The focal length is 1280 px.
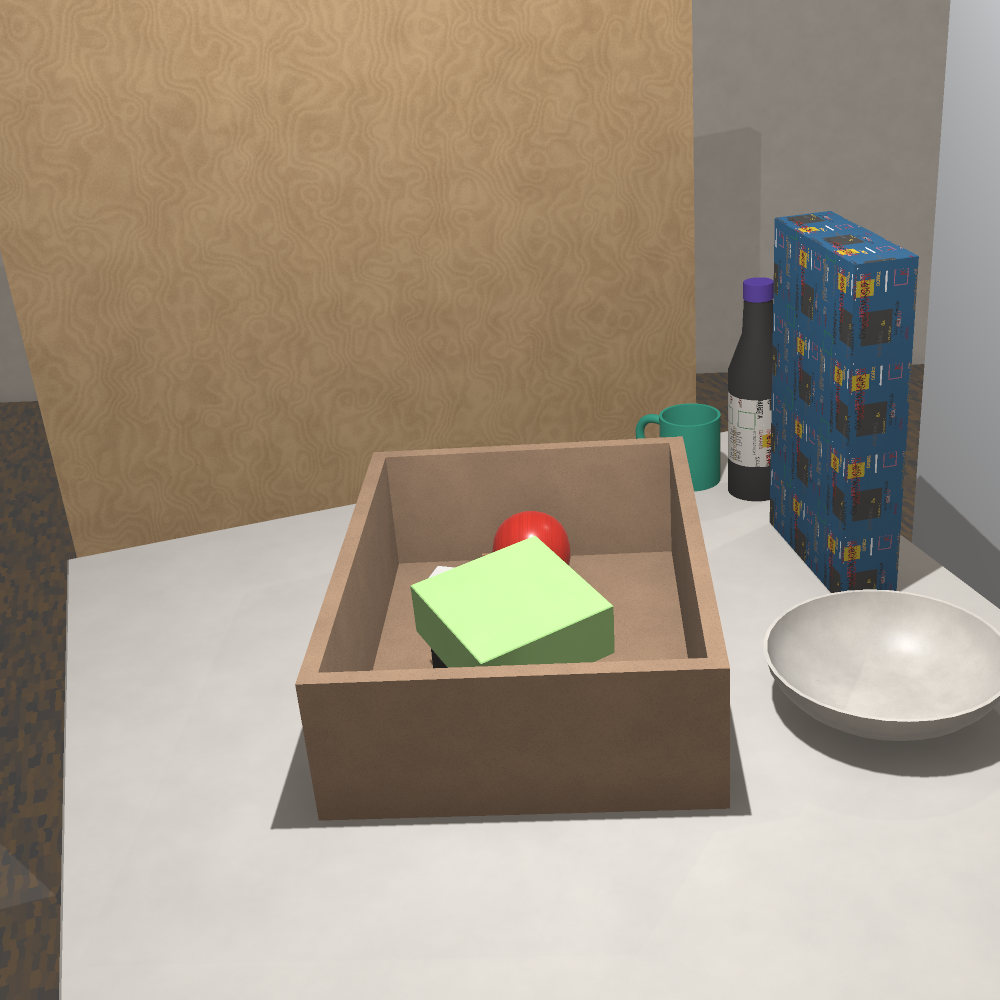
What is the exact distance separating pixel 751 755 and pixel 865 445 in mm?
296

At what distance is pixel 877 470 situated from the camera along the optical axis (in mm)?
1109

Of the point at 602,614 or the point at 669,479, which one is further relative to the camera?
the point at 669,479

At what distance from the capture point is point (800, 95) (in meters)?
3.810

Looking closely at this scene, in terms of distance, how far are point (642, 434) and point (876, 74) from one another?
2.778m

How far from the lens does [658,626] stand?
114.4cm

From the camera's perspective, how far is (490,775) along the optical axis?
3.012 feet

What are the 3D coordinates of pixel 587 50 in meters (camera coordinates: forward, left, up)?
(1.501, -0.103, 0.527)

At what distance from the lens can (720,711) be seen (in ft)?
2.902

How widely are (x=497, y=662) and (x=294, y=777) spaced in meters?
0.198

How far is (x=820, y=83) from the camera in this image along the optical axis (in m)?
3.791

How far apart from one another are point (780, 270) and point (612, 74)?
0.467 meters

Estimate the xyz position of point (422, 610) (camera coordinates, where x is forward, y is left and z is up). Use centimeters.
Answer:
(99.2, 6.0, -8.6)

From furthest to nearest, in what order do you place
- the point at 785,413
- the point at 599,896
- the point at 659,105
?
1. the point at 659,105
2. the point at 785,413
3. the point at 599,896

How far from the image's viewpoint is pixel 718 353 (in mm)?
4183

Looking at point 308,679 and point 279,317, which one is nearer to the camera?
point 308,679

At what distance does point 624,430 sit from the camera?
1.720 metres
